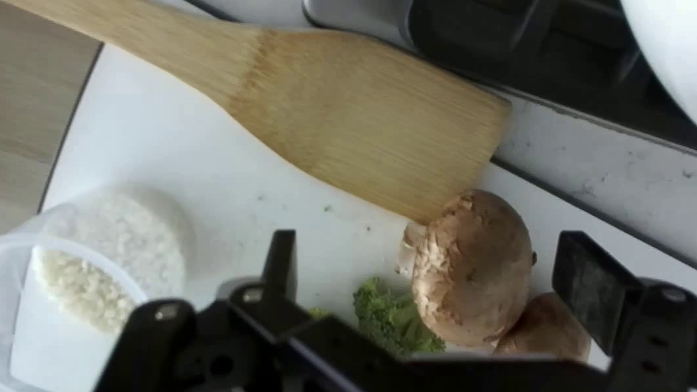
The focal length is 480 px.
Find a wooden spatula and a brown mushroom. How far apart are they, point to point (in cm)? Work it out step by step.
Wooden spatula: pixel (375, 122), depth ≈ 18.3 cm
Brown mushroom: pixel (471, 270), depth ≈ 16.2 cm
Offset across the image ≈ 6.2 cm
Depth offset = 18.3 − 16.2 = 2.1 cm
Total distance = √(offset across the image² + depth offset²) = √(6.2² + 2.1²) = 6.5 cm
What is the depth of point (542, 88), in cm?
14.6
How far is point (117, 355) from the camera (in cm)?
9.4
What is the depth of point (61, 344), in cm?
23.2
